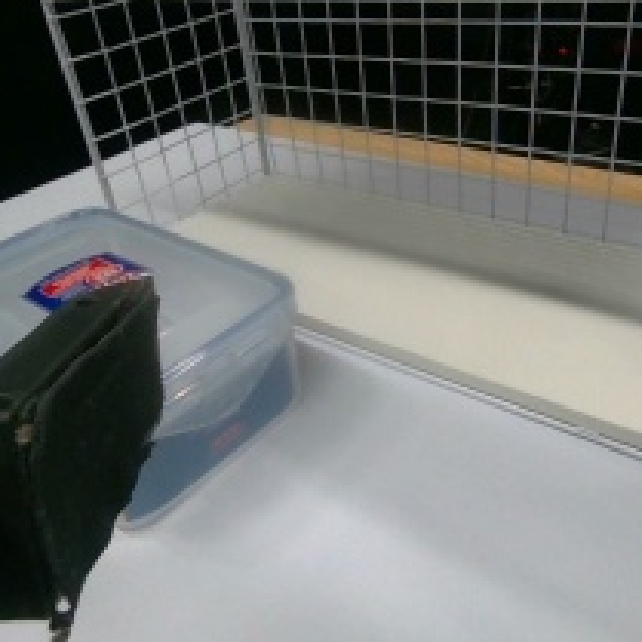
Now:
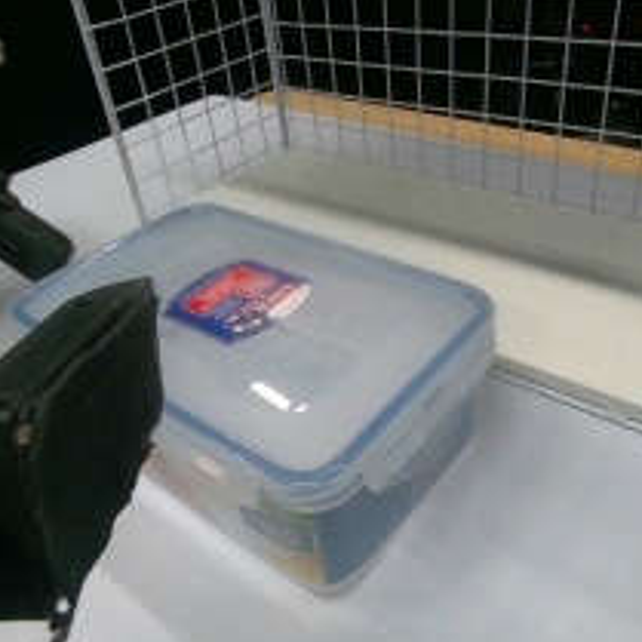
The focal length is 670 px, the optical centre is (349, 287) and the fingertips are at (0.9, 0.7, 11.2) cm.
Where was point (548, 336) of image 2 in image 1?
[521, 355]
